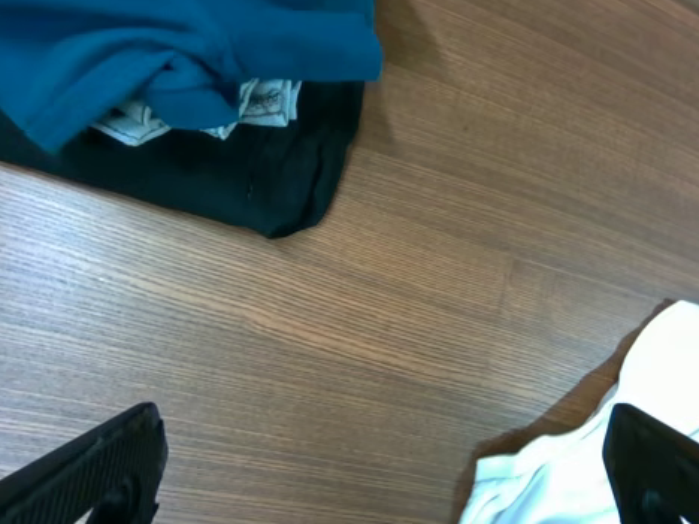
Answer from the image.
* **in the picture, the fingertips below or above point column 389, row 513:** Above.
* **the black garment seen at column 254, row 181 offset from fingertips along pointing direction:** 18.9 cm.
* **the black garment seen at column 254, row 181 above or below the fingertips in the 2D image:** Above.
